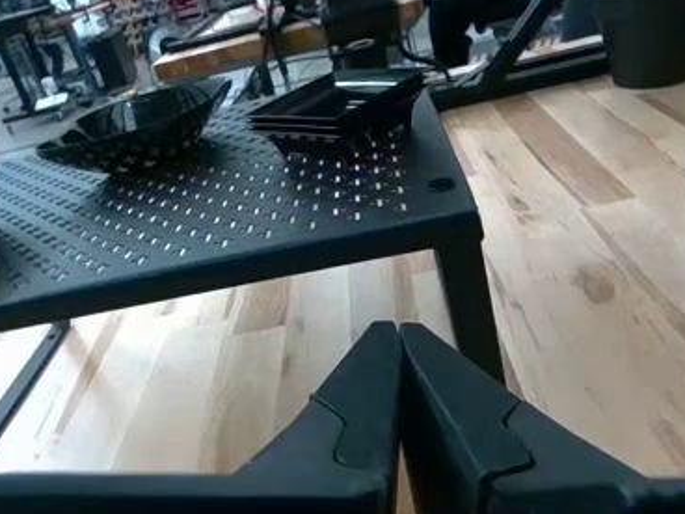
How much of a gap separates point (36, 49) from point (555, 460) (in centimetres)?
453.0

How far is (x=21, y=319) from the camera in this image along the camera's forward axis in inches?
8.62

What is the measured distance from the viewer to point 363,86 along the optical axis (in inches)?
11.23

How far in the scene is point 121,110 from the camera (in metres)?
0.35

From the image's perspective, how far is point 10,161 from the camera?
405 millimetres

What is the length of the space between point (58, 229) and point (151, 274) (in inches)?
3.40

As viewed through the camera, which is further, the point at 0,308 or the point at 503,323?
the point at 503,323

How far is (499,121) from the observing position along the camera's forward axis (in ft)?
2.12

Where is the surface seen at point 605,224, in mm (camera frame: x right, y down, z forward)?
(184, -23, 417)

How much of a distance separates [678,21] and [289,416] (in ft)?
1.82

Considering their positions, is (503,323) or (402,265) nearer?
(503,323)

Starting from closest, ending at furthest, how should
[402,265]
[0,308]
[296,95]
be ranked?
1. [0,308]
2. [296,95]
3. [402,265]

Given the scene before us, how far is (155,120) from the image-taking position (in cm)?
34.8

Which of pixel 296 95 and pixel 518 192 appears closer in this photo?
pixel 296 95

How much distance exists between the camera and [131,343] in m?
0.44

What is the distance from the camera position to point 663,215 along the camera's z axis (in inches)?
16.14

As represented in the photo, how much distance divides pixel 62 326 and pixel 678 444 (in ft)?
1.41

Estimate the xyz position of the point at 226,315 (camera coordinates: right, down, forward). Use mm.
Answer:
(-85, 43, 441)

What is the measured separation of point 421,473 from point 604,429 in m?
0.22

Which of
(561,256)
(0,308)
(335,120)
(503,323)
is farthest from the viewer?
(561,256)

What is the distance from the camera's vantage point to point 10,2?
12.305ft

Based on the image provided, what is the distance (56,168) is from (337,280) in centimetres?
20.1

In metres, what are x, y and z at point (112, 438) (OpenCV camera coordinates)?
(-0.134, 0.106, 0.354)
